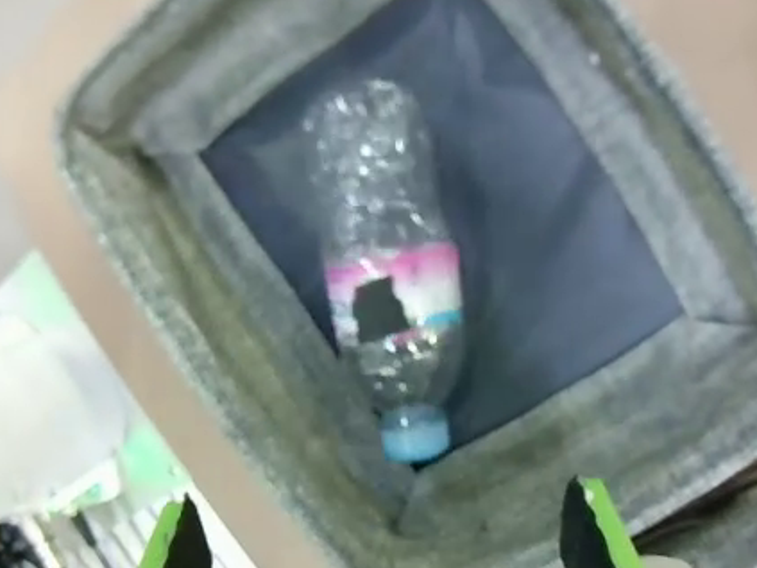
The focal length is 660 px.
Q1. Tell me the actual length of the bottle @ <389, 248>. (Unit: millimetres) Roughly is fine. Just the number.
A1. 172

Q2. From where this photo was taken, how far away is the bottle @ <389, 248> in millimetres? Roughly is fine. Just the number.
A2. 265

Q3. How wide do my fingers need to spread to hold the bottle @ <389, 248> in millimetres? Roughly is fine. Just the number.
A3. 57

